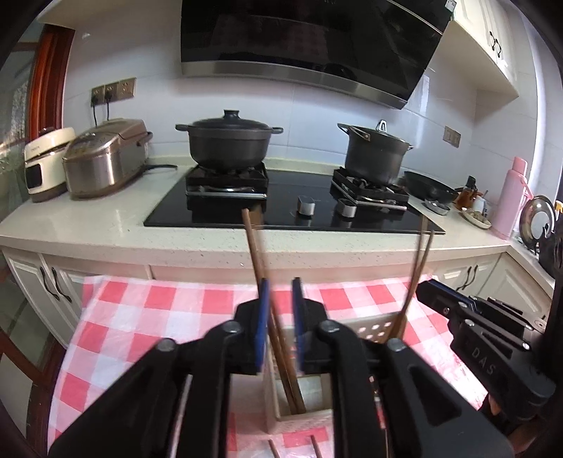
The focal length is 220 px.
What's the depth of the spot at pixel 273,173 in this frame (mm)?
771 mm
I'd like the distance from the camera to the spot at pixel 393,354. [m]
0.057 m
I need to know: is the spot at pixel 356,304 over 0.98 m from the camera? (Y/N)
N
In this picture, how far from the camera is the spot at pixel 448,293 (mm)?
126 mm
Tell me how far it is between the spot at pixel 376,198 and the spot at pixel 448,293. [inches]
20.8 in
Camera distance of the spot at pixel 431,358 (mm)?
273 mm
